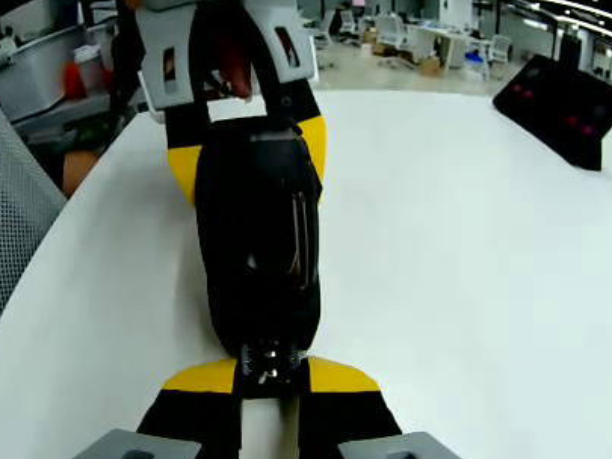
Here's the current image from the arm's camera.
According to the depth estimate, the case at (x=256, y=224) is 10.9 cm from the camera.
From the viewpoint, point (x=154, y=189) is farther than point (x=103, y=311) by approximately 9.7 cm.
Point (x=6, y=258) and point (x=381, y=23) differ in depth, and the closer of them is point (x=6, y=258).
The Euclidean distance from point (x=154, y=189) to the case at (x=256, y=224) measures 17.4 cm.
